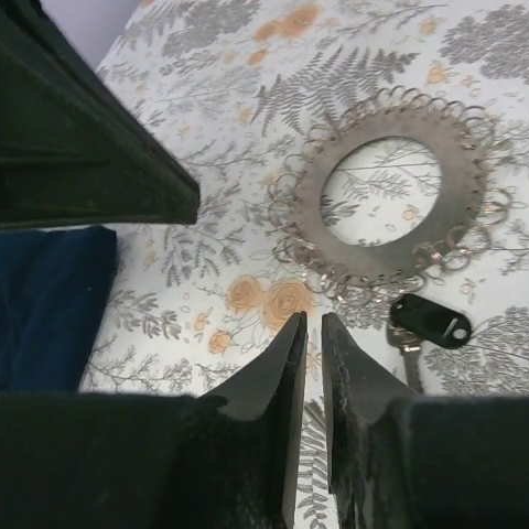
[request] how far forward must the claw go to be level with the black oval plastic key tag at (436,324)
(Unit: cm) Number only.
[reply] 4.8
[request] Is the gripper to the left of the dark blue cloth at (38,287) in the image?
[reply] No
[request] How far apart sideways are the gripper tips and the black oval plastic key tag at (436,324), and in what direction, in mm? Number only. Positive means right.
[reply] 67
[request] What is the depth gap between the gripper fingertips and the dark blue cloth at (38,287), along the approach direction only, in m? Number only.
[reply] 0.154
